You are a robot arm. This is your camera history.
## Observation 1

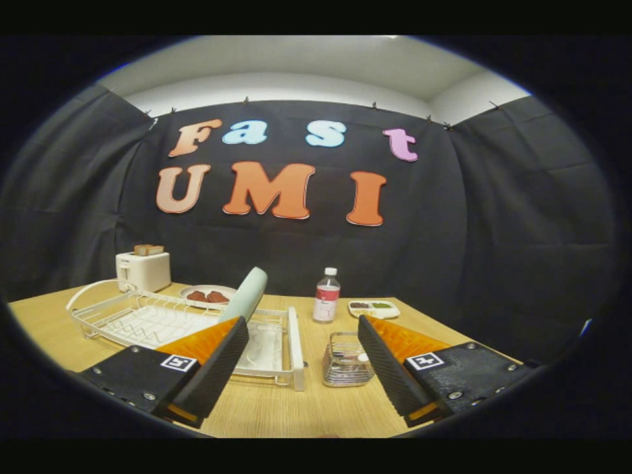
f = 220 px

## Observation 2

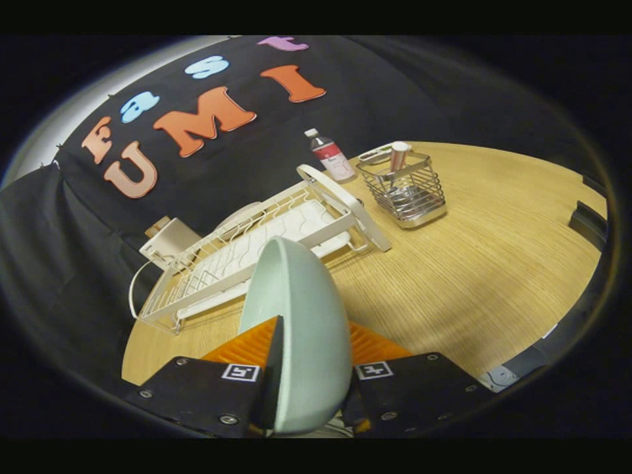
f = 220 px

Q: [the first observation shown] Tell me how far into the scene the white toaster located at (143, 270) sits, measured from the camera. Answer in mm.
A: It's 498 mm away.
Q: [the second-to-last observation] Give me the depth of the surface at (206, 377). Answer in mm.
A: I'd say 61 mm.
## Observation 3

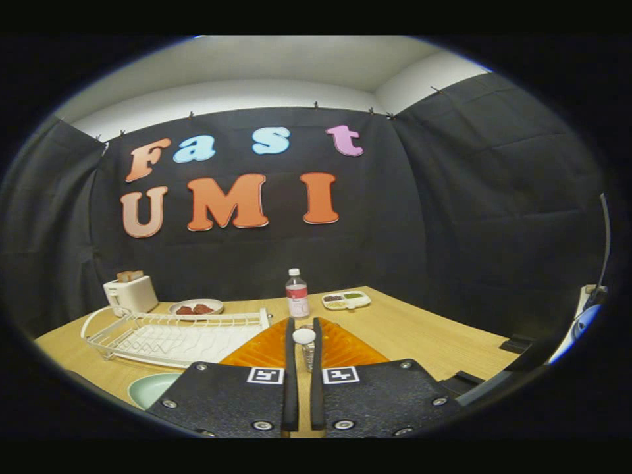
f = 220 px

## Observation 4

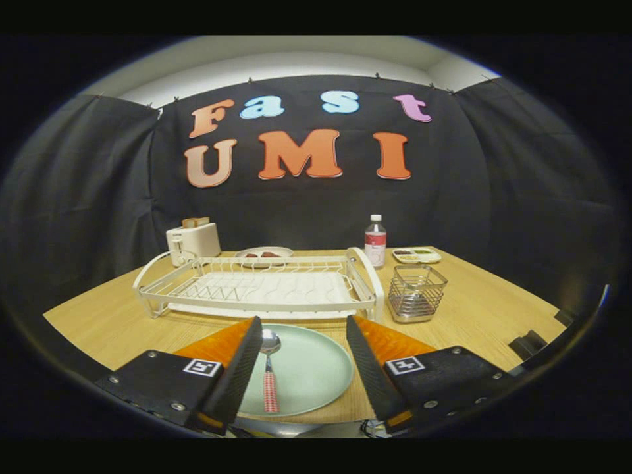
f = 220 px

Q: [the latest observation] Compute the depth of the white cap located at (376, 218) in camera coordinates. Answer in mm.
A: Looks like 617 mm.
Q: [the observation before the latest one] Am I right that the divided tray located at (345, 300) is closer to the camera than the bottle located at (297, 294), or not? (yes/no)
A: no
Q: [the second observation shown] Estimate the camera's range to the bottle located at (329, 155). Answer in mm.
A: Depth: 514 mm.
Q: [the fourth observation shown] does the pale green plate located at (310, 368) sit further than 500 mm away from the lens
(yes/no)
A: no
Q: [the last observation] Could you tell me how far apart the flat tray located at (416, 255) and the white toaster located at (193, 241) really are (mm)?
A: The distance is about 773 mm.
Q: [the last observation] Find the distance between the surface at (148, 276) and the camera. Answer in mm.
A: The depth is 532 mm.
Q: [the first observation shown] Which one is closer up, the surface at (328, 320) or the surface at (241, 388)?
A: Should be the surface at (241, 388).
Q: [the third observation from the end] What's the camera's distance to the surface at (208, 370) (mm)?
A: Approximately 60 mm.
